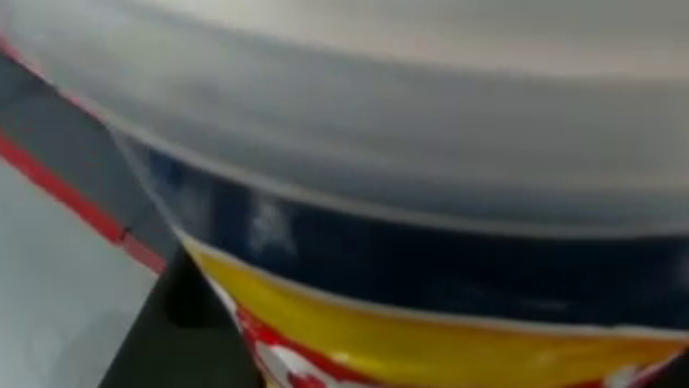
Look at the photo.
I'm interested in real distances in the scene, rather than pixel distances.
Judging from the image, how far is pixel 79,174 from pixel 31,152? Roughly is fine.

My estimate is 0.1 m.

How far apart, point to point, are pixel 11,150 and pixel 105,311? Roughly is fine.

About 0.4 m.

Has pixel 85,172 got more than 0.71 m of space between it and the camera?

yes

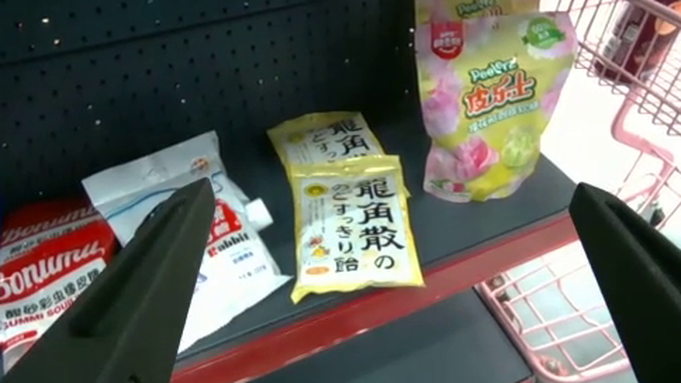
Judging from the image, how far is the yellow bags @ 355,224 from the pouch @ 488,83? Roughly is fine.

My estimate is 0.2 m.

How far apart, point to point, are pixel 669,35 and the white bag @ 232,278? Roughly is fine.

About 0.5 m.

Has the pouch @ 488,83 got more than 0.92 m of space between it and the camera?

no

